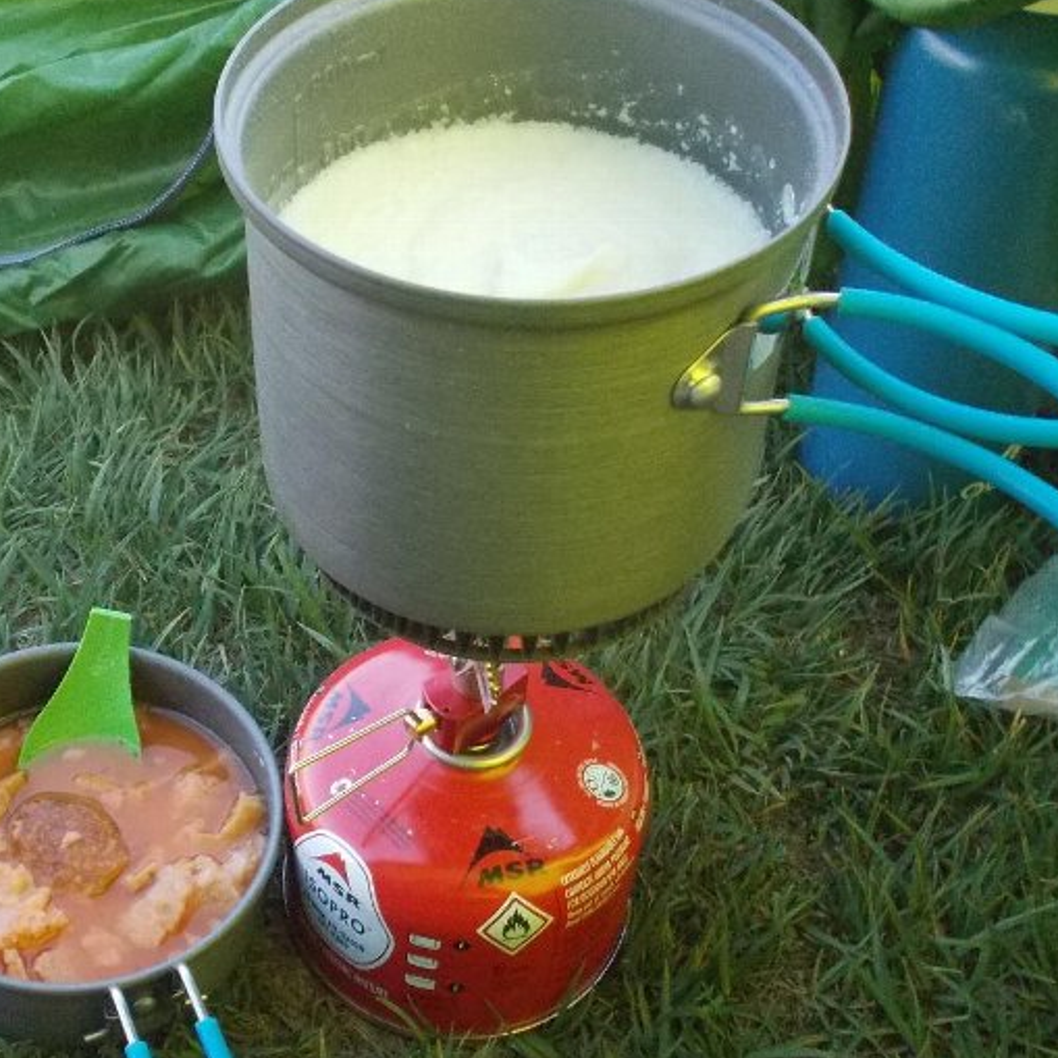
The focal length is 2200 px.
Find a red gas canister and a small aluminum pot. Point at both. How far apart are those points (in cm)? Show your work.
Red gas canister: pixel (462, 834), depth ≈ 62.4 cm
Small aluminum pot: pixel (127, 990), depth ≈ 61.9 cm
Offset in the image plane ≈ 10.3 cm
Depth offset = 62.4 - 61.9 = 0.5 cm
Total distance = sqrt(offset in the image plane^2 + depth offset^2) = sqrt(10.3^2 + 0.5^2) = 10.3 cm
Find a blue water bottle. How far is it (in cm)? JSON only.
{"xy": [990, 198], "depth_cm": 72.3}
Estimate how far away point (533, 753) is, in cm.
64.3
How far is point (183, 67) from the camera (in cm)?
83.7
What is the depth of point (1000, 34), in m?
0.71
